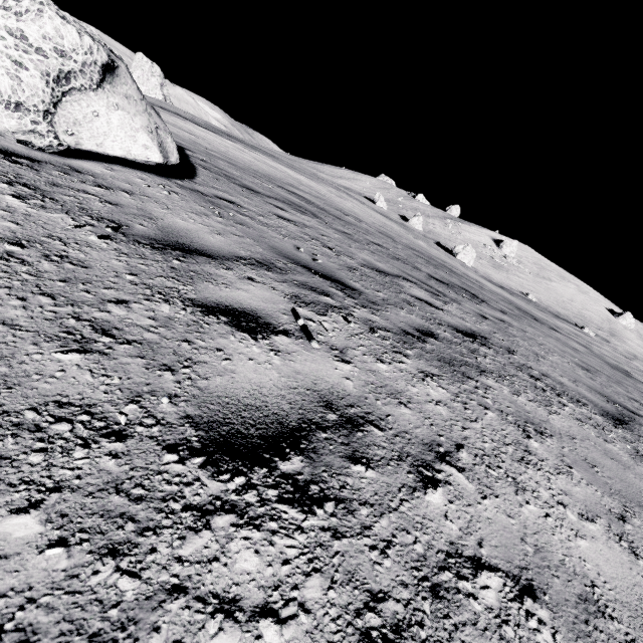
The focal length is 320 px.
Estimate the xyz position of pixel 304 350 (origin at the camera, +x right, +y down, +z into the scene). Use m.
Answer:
(-0.11, 0.20, 2.21)

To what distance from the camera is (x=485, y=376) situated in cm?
327

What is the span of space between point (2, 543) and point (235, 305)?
1.70 m

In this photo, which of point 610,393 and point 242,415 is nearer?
point 242,415

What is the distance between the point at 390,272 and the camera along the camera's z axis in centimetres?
652

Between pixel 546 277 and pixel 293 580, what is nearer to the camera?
pixel 293 580

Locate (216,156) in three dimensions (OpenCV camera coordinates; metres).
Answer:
(-3.67, -5.78, 11.23)

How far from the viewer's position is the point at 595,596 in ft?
4.63

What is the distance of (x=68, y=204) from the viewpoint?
9.09 feet

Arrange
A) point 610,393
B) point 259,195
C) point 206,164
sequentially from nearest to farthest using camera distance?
point 610,393
point 259,195
point 206,164

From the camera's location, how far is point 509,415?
8.57ft

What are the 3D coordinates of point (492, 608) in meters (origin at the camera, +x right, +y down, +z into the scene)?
(0.63, 1.05, 1.17)

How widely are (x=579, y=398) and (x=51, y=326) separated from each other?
5.70 meters

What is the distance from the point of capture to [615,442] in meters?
3.37

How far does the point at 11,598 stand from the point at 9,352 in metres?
0.94

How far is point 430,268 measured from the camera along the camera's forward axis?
11188mm

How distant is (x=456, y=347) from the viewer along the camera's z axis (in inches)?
149

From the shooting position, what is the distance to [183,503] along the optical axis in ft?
3.50

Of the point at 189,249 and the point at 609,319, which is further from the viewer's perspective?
the point at 609,319

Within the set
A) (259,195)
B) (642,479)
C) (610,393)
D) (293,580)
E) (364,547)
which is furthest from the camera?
(259,195)

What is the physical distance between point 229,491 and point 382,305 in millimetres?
3099

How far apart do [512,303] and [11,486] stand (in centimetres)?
2052

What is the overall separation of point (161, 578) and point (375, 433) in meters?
1.14
